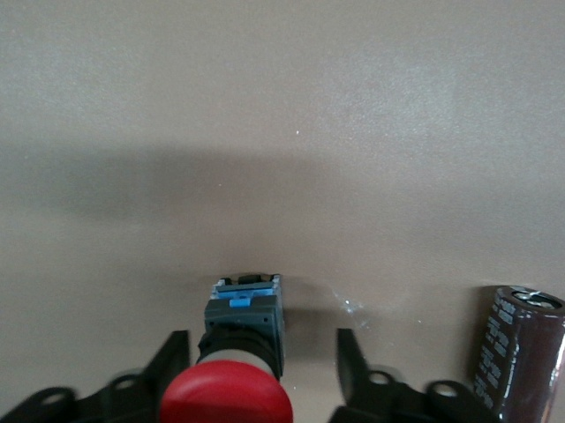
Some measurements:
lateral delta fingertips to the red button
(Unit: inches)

0.2 in to the left

